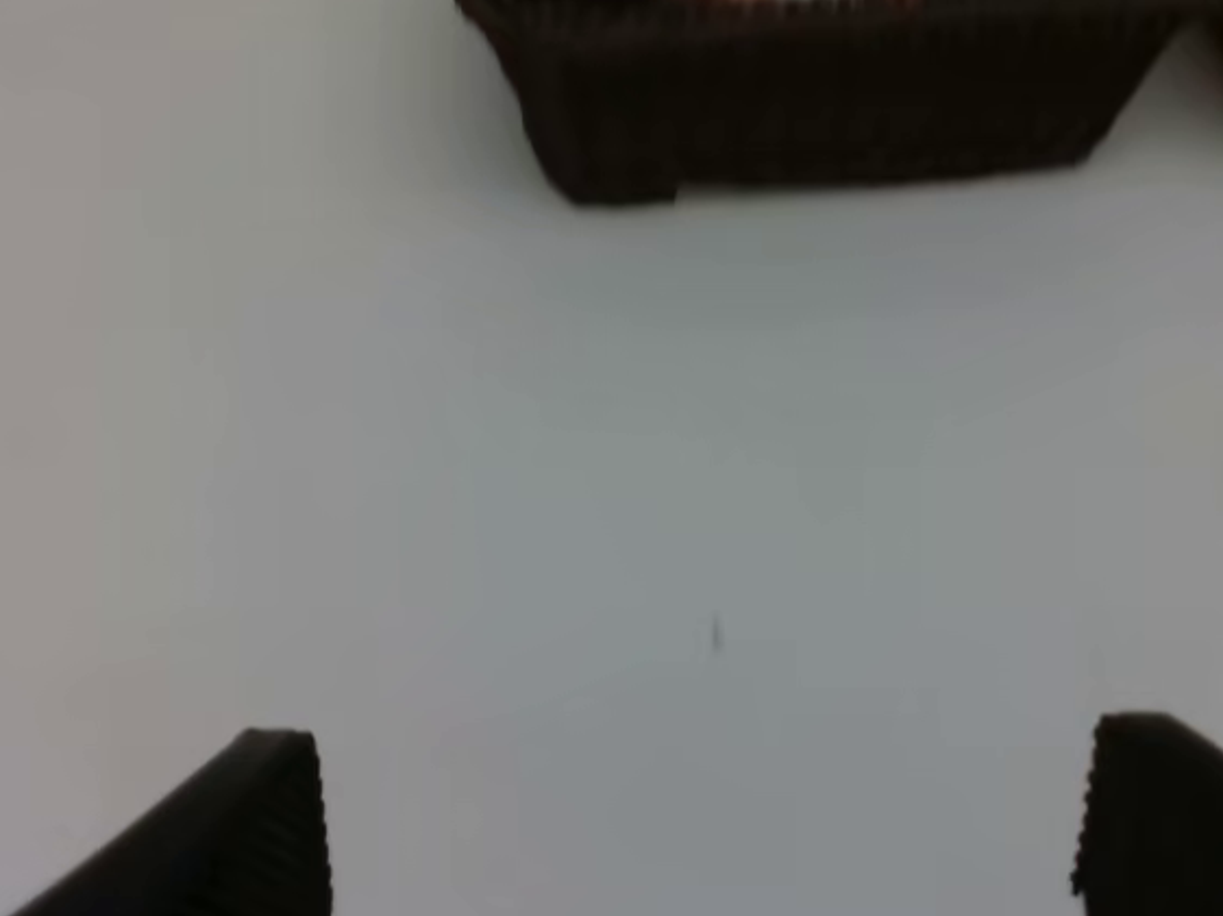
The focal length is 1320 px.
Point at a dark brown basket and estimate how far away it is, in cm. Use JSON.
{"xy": [1002, 72], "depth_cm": 49.5}
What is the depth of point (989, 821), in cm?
38.7
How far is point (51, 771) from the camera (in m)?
0.39
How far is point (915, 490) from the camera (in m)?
0.46
